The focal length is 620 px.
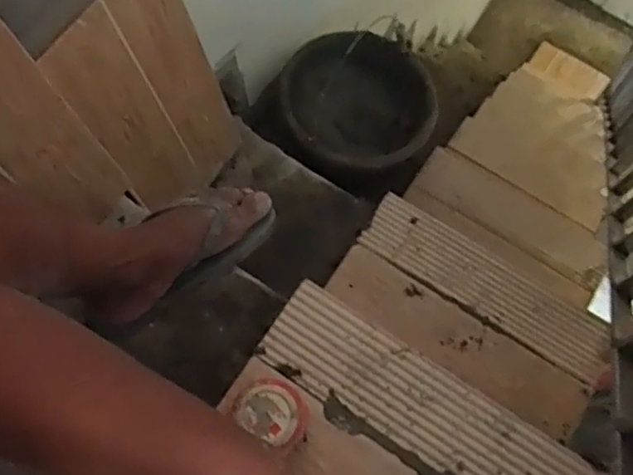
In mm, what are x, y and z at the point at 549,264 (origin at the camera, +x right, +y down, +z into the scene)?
(443, 51, 1185)

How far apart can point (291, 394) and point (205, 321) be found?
0.17 m

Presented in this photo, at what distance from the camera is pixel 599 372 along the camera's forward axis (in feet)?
2.98

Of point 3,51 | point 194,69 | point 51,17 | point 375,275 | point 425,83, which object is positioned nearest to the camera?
point 3,51

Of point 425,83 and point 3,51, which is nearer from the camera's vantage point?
point 3,51

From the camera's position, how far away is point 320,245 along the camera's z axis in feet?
3.31

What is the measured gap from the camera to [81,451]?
327 mm

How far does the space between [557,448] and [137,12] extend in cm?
68.0

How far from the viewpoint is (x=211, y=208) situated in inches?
29.00

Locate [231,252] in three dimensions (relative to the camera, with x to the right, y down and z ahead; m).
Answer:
(-0.100, 0.018, 0.740)

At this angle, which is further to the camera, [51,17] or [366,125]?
[366,125]

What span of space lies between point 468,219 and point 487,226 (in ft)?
0.13

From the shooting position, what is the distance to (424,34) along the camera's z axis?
2.39 metres

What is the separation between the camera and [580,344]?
3.056 ft

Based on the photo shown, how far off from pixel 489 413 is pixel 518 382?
0.838 ft

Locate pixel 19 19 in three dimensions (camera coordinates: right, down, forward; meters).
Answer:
(-0.307, -0.225, 0.645)

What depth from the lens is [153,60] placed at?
798 mm

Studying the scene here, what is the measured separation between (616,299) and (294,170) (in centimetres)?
55.0

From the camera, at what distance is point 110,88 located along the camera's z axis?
733 millimetres

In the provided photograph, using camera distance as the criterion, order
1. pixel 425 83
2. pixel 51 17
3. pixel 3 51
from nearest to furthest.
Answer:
1. pixel 3 51
2. pixel 51 17
3. pixel 425 83

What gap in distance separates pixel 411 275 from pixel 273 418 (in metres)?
0.40

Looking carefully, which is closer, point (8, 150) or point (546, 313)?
point (8, 150)

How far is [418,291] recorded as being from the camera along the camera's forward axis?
3.054ft
